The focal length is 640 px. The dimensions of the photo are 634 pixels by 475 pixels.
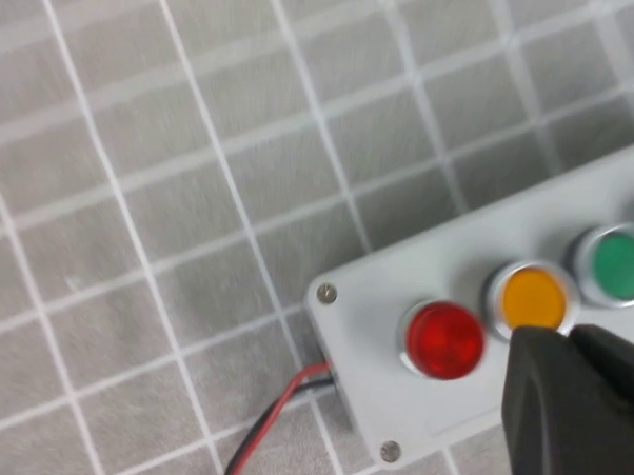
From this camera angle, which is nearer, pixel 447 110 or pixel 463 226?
pixel 463 226

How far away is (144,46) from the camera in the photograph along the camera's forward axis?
0.290 meters

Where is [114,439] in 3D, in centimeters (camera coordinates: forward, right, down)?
(27.8, -8.8, 8.8)

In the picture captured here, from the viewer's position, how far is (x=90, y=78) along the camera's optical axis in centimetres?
28.8

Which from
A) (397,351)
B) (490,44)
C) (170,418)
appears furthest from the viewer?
(490,44)

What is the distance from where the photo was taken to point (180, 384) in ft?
0.923

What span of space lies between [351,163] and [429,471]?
142 millimetres

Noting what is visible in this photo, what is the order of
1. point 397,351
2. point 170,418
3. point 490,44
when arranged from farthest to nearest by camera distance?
1. point 490,44
2. point 170,418
3. point 397,351

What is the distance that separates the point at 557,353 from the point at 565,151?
217 millimetres

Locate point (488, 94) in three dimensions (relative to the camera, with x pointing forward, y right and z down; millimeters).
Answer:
(300, 80, -67)

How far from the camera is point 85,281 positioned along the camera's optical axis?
282 millimetres

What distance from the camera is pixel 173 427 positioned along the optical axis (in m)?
0.280

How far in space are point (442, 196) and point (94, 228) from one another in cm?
15.8

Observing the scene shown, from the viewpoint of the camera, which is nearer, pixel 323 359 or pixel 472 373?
pixel 472 373

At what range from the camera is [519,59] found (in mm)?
302

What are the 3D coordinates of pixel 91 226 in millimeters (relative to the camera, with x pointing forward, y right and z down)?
(284, -100, -5)

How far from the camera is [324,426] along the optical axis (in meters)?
0.284

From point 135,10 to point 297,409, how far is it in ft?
0.635

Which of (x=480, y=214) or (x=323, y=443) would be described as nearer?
(x=480, y=214)

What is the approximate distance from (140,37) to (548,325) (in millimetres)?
211

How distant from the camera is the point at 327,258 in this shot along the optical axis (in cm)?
28.9

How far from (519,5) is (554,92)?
0.044 meters

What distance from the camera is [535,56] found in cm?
30.3
